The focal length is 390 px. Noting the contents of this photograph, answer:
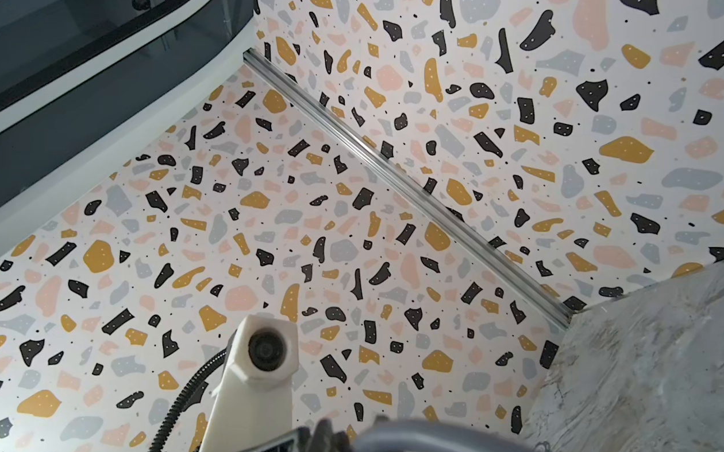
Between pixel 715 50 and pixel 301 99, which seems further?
pixel 301 99

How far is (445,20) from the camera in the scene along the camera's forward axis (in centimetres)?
60.2

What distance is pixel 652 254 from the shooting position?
2.079ft

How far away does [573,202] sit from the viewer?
2.180ft

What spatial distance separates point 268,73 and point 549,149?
672 millimetres

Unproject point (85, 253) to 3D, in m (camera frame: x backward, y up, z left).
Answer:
(-0.751, -0.050, 0.547)

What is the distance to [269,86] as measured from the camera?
3.148 feet

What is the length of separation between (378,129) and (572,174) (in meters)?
0.400

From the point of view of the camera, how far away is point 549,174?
660mm

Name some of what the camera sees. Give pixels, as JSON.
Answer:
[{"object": "cable", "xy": [465, 446]}]

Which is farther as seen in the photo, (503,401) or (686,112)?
(503,401)

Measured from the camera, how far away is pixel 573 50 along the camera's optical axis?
1.691 feet

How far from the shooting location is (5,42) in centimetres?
185.8

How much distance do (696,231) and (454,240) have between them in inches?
16.52

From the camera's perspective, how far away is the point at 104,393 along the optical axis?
2.185 ft

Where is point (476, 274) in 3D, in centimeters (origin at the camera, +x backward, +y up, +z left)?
(-86.8, -9.9, -25.1)

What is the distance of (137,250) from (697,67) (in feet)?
3.027
